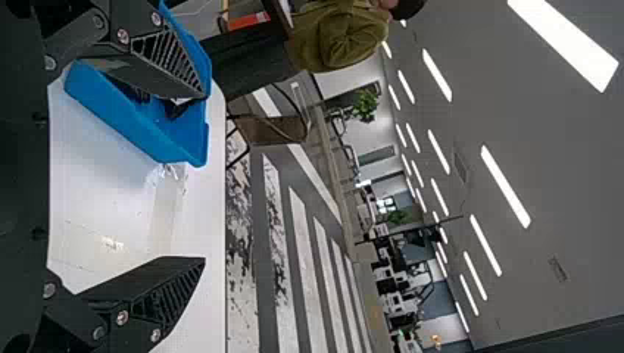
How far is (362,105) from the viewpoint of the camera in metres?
8.62

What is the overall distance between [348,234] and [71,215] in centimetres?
705.3

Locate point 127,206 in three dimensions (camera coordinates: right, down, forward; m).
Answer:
(-0.274, 0.046, 0.458)

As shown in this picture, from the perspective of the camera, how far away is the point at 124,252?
0.43 meters

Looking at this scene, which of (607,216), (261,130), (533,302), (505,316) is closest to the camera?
(261,130)

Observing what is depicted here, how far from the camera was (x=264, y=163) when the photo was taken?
11.388ft

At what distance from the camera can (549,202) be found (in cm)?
336.7

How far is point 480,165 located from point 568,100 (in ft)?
8.62

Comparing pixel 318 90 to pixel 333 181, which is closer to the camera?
pixel 333 181

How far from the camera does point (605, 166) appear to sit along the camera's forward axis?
7.812 ft

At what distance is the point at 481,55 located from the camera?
386.5 centimetres

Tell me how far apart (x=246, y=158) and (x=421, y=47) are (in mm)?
4601

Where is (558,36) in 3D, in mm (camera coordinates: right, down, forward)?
(1796, -1036, 2356)

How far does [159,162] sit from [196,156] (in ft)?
0.20

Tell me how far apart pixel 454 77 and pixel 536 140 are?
6.703ft

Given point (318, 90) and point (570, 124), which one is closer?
point (570, 124)

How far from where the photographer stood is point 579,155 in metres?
2.64

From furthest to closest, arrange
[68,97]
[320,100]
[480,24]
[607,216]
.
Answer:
[320,100] → [480,24] → [607,216] → [68,97]

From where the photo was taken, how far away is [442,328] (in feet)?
37.45

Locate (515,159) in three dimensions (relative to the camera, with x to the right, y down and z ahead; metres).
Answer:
(2.395, -0.187, 3.824)

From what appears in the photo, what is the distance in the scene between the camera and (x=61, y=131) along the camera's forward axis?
1.301ft

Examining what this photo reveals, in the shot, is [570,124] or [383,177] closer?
[570,124]

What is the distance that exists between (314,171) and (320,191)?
43.1 centimetres
